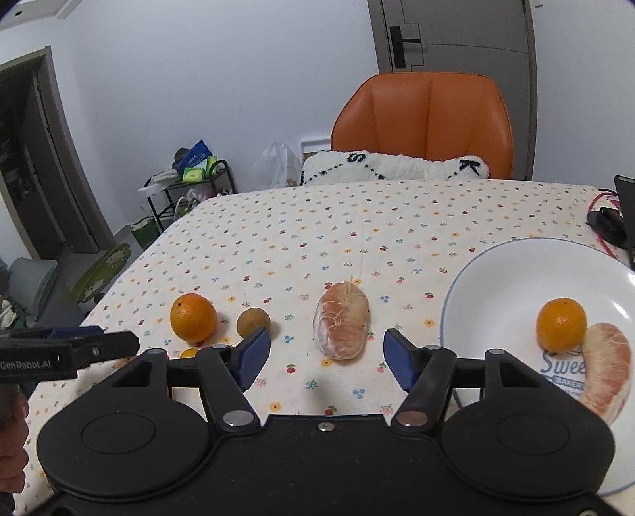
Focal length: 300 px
Jaw opening for the peeled pomelo segment located at (341, 326)? Answer in a sentence.
The estimated width of the peeled pomelo segment located at (341, 326) is 4.1 centimetres.
Camera-to-white plate located at (511, 274) range? Answer in a sentence.
From the lens, the white plate located at (511, 274) is about 19.8 centimetres away.
Depth estimate for the small orange located at (560, 324), please. Answer in a sentence.
The estimated depth of the small orange located at (560, 324) from the camera is 14.3 centimetres.
How much distance separates the camera from the peeled pomelo segment located at (341, 326)? Answer in a sentence.
Looking through the camera, the peeled pomelo segment located at (341, 326) is about 20.2 centimetres away.
